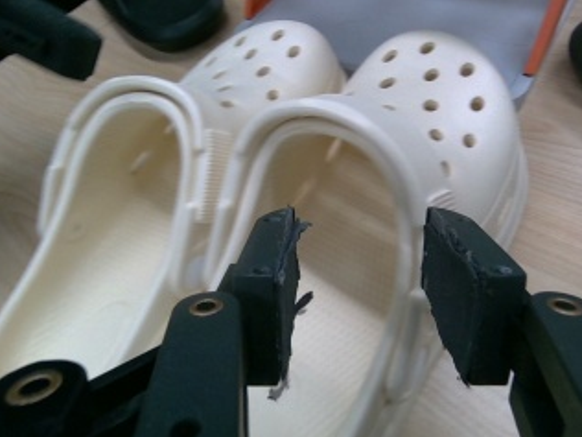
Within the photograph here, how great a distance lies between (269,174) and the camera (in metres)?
0.17

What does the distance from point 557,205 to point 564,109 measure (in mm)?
73

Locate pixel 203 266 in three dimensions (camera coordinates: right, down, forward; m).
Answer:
(-0.036, 0.020, 0.170)

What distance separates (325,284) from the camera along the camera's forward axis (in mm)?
212

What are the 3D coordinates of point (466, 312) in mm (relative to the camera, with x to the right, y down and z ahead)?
(33, 18, 73)

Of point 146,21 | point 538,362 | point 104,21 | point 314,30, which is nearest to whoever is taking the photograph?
point 538,362

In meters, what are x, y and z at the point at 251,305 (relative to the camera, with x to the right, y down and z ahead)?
(-0.007, 0.016, 0.076)

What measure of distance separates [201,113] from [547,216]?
178 mm

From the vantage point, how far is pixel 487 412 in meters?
0.16

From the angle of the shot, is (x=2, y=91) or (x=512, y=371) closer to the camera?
(x=512, y=371)

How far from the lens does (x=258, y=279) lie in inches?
2.98

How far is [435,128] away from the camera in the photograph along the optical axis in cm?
17.0

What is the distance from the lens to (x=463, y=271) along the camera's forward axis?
0.07 m

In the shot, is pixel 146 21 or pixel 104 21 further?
pixel 104 21

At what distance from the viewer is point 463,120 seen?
171 millimetres

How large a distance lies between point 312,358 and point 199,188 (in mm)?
97

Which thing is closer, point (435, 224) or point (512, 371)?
point (512, 371)

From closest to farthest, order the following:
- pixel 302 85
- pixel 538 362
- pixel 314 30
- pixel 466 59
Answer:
pixel 538 362 → pixel 466 59 → pixel 302 85 → pixel 314 30

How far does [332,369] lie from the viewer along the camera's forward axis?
0.19m

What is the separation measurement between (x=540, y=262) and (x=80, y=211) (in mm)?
228

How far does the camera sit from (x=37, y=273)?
20.2 cm

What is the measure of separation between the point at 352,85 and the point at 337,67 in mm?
39
